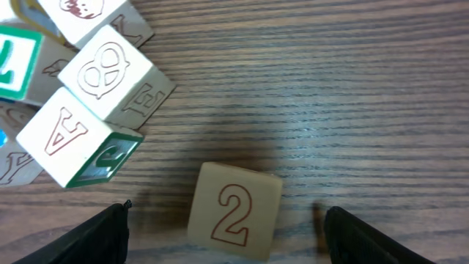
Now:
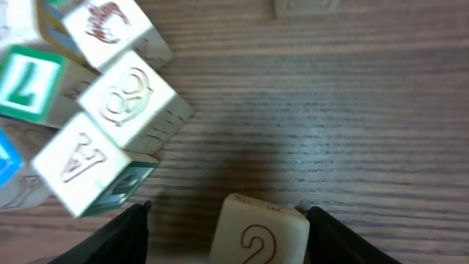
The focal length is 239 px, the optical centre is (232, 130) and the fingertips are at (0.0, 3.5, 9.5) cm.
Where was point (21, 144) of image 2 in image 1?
[4, 122]
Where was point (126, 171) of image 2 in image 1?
[109, 142]
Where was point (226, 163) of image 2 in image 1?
[207, 134]
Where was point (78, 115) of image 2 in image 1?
[58, 90]
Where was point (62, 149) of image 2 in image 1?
[45, 123]
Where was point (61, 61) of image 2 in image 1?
[36, 38]
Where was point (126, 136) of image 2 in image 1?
[106, 109]
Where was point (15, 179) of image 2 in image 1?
[2, 155]
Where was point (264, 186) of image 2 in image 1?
[244, 155]
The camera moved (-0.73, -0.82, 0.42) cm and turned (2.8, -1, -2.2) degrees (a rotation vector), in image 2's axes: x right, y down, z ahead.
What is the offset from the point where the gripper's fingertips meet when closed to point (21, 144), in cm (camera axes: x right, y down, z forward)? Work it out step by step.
Match in image 1: (4, 122)
Lens distortion: small
Corrected for the turn = (4, 122) rotated by (-2.8, 1, 2.2) degrees = (12, 125)
Disparity in y = 125 - 144 = -19 px
Pixels from centre = 125 - 130 = -5 px
Depth = (focal length * move down - pixels from centre * move ahead) / disparity = (239 * (-0.82) - (-5) * 0.42) / (-19) = (-195.98 - (-2.1)) / (-19) = -193.88 / (-19) = 10.2 cm
Right of the camera = (x - centre x) * depth / focal length = (21 - 232) * 10.2 / 239 = -9.0 cm
Down from the camera = (y - centre y) * depth / focal length = (144 - 130) * 10.2 / 239 = 0.6 cm
Offset = (right, down, depth) - fingertips = (-9.0, 0.6, 10.2) - (0.0, 3.5, 9.5) = (-9.0, -2.9, 0.7) cm
Between the fingers? no
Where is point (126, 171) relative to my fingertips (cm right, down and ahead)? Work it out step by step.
Match in image 1: (109, 142)
Lens distortion: small
Corrected for the turn = (109, 142) rotated by (-2.8, 1, 2.2) degrees = (113, 149)
Disparity in y = 149 - 171 = -22 px
Pixels from centre = 149 - 130 = 19 px
Depth = (focal length * move down - pixels from centre * move ahead) / disparity = (239 * (-0.82) - 19 * 0.42) / (-22) = (-195.98 - 7.98) / (-22) = -203.96 / (-22) = 9.3 cm
Right of the camera = (x - centre x) * depth / focal length = (126 - 232) * 9.3 / 239 = -4.1 cm
Down from the camera = (y - centre y) * depth / focal length = (171 - 130) * 9.3 / 239 = 1.6 cm
Offset = (right, down, depth) - fingertips = (-4.1, 1.6, 9.3) - (0.0, 3.5, 9.5) = (-4.1, -1.9, -0.2) cm
Between the fingers? no
